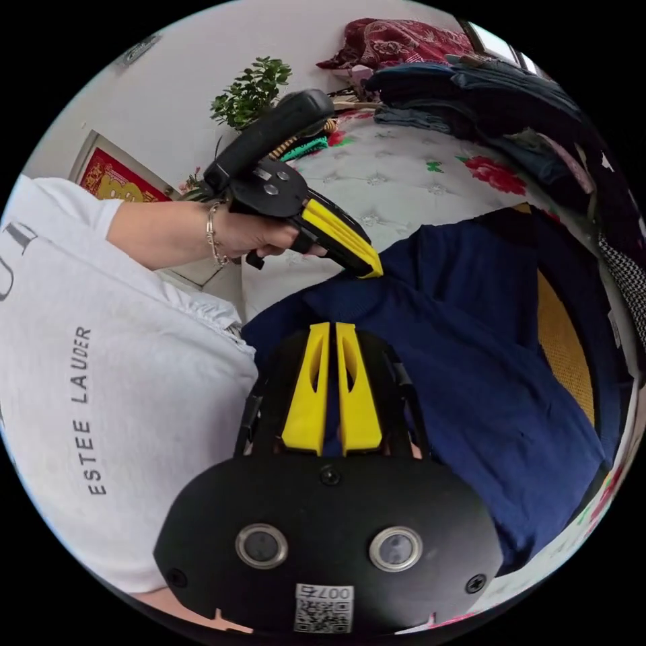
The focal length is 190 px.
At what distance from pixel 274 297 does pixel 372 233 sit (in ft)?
0.615

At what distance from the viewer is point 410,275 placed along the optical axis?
0.218 meters

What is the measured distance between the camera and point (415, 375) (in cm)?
18.3

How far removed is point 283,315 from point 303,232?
0.148 m

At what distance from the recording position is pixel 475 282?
180mm

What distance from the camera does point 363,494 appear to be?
0.129ft

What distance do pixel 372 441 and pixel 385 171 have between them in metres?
0.461

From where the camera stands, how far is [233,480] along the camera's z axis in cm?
4.2

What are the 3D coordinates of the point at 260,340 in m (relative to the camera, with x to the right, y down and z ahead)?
(-0.096, 0.015, 0.274)

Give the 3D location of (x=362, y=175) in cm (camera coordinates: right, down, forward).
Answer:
(8.2, -33.2, 32.4)

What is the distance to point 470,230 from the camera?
0.190 metres

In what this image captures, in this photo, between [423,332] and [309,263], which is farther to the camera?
[309,263]

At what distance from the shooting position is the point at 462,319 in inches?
7.00

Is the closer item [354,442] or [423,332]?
[354,442]

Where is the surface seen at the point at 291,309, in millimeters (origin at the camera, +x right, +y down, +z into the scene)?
(-47, -30, 266)

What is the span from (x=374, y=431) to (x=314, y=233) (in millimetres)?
142

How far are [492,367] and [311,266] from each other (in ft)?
0.921

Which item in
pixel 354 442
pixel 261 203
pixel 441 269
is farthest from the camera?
pixel 441 269

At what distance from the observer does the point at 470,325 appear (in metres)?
0.173

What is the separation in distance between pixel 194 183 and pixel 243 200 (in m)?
1.383

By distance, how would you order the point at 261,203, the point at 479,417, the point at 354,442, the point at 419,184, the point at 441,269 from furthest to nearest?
the point at 419,184, the point at 441,269, the point at 479,417, the point at 261,203, the point at 354,442

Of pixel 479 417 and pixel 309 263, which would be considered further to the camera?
pixel 309 263

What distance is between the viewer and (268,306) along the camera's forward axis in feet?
0.981
